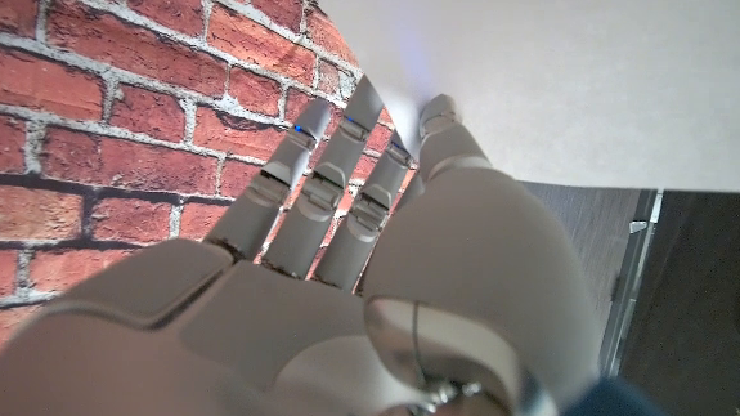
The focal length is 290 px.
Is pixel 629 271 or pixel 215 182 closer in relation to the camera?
pixel 215 182

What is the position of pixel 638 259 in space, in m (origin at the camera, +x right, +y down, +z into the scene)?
(1.348, 0.240, 1.474)

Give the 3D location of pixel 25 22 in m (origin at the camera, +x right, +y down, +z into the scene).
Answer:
(-0.380, -0.188, 0.311)

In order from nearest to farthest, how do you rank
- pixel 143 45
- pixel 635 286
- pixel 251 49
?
pixel 143 45 < pixel 251 49 < pixel 635 286

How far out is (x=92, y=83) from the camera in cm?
34.7

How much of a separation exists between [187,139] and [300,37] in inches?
9.98

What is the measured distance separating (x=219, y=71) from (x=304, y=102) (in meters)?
0.142

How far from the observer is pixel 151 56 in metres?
0.383

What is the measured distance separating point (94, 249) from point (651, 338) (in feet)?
7.352

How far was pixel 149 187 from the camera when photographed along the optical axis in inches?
15.71

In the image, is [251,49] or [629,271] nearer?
[251,49]

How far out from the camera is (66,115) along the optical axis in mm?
337

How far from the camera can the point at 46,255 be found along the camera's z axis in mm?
342

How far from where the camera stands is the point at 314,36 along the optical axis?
1.721 feet

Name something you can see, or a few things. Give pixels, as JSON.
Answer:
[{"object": "file", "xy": [565, 58]}]

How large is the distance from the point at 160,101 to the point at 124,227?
167mm

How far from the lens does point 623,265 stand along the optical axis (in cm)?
150.5

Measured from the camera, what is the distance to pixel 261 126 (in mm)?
489
